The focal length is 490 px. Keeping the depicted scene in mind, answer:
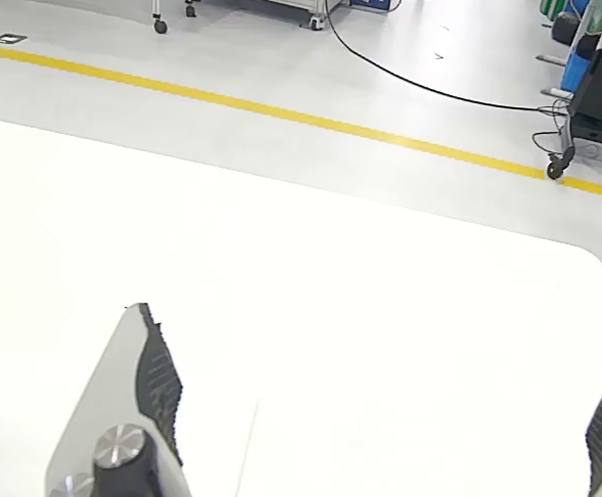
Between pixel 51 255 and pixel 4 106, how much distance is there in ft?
6.478

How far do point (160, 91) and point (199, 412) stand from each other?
2180 mm

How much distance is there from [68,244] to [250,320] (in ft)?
0.563

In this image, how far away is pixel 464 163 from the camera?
6.754 feet

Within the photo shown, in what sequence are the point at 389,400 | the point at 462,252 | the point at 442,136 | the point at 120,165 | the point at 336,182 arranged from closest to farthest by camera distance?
the point at 389,400 → the point at 462,252 → the point at 120,165 → the point at 336,182 → the point at 442,136

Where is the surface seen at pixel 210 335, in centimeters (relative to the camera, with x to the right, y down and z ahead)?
(-6.4, 6.2, 36.5)

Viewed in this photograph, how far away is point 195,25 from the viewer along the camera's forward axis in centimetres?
294.5

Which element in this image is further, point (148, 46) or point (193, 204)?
point (148, 46)

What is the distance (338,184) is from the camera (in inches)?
72.39

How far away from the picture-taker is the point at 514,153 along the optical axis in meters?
2.175

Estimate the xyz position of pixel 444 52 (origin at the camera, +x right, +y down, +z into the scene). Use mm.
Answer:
(929, -1273, 3094)

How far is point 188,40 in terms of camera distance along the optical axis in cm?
275.0

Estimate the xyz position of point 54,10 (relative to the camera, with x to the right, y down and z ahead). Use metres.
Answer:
(-1.365, -1.335, 2.904)

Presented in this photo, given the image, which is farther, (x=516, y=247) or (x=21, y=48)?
(x=21, y=48)

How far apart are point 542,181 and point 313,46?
1.580m

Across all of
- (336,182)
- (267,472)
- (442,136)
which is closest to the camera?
(267,472)

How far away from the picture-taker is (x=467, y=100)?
2570mm

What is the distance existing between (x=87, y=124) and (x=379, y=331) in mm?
1928

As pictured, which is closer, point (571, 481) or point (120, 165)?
point (571, 481)

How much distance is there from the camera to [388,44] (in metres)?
3.094

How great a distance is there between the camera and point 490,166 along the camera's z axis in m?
2.063

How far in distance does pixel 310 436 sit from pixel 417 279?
0.589ft

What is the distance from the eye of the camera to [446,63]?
2.958 meters
